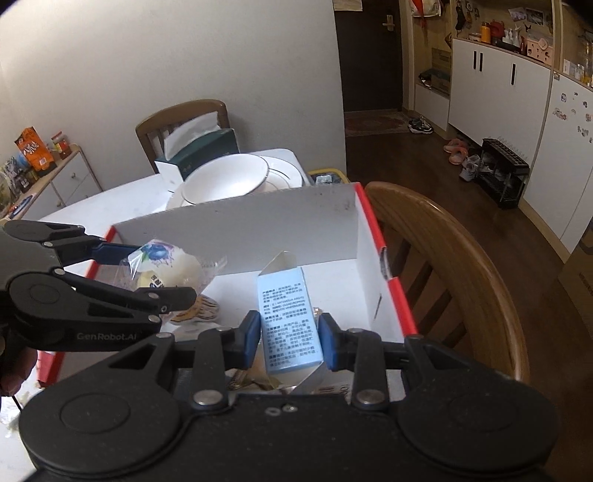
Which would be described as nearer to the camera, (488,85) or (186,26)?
(186,26)

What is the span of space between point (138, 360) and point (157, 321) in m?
0.064

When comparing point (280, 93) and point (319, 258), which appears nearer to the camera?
point (319, 258)

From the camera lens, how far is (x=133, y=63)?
32.07 inches

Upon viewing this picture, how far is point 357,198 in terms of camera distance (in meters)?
0.255

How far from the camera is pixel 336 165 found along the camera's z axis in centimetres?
134.1

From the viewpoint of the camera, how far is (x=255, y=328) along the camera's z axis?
0.123m

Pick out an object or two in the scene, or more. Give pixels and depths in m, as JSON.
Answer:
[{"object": "blue carton", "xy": [288, 318], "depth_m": 0.141}, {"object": "red-edged box", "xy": [371, 230], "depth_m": 0.214}]

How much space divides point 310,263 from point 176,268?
0.563ft

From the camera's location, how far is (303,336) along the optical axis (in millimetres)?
132

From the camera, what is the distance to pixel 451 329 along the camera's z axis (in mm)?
346

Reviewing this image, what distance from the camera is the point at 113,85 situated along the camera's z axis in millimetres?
858

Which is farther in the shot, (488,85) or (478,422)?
(488,85)

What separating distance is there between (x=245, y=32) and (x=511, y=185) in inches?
70.02

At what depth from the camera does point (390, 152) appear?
1.991 meters

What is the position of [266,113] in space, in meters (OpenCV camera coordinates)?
(-0.104, -0.616, 1.107)

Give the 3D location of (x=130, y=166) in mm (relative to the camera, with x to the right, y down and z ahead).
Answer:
(-795, -434, 1163)

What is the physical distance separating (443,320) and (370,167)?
1707 mm
